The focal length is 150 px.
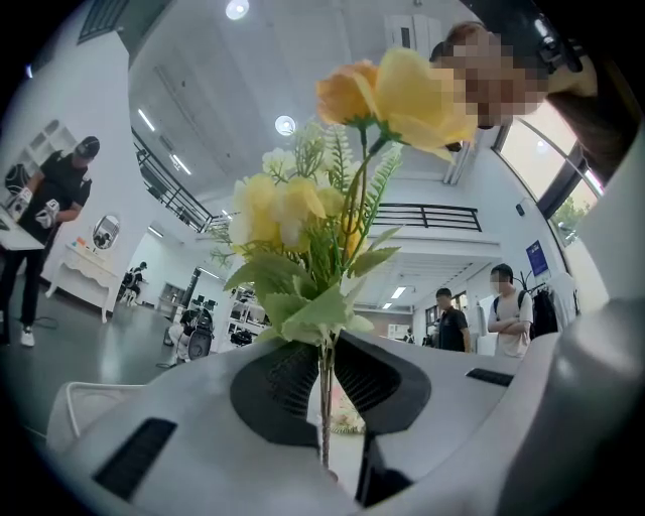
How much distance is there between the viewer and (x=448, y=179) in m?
2.87

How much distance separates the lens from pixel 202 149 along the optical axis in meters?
3.45

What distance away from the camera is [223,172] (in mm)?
4333

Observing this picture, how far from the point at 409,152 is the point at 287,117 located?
3045 mm

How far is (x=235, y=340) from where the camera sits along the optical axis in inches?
87.42

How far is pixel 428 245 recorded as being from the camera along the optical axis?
2.13 m

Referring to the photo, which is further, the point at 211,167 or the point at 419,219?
the point at 211,167

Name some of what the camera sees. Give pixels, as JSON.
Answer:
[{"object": "blooms", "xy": [301, 212]}]

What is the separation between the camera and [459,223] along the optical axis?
2.39 metres

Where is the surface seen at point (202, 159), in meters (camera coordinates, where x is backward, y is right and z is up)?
(-3.753, -4.098, 3.285)

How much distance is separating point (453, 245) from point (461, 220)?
93.7 centimetres

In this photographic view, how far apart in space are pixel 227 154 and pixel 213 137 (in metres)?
0.70

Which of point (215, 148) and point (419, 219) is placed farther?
point (215, 148)

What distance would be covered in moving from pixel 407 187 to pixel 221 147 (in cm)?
546.7

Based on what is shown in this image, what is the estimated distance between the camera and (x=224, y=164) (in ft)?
13.38

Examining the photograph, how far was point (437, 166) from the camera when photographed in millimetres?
2982

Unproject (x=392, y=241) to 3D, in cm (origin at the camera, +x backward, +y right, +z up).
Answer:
(-230.1, 107.8, 26.1)
